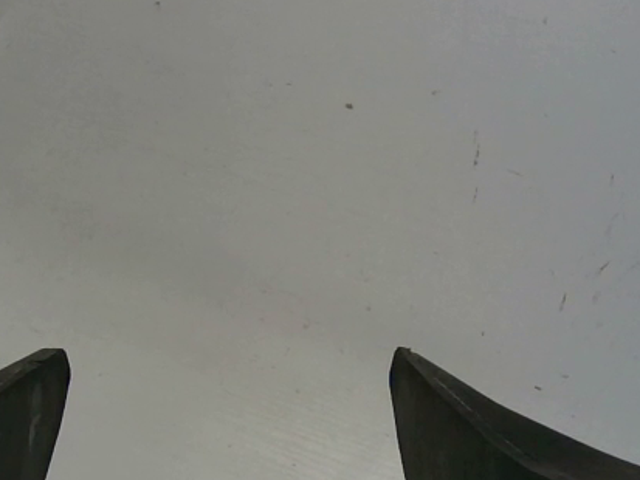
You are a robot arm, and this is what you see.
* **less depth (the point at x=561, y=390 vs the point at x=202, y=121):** the point at x=561, y=390
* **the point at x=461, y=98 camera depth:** 53.5cm
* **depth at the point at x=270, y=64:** 54.1cm
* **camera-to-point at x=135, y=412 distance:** 39.9cm
